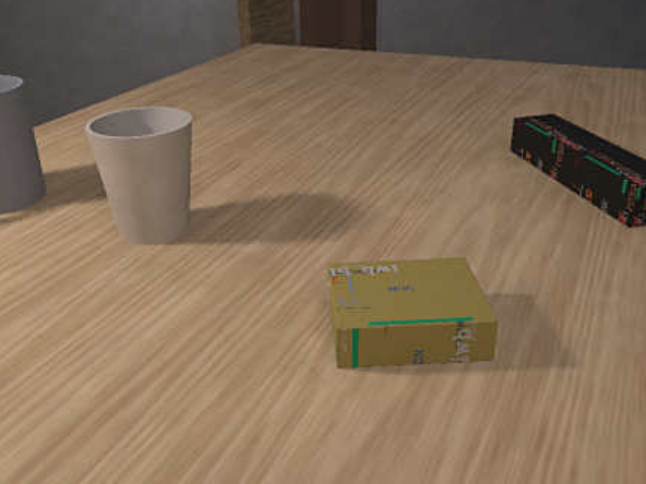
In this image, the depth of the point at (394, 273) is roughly 42 centimeters.
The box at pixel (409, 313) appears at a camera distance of 38 centimeters.
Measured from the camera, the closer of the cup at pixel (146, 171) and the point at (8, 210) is the cup at pixel (146, 171).
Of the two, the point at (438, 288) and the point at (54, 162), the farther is the point at (54, 162).
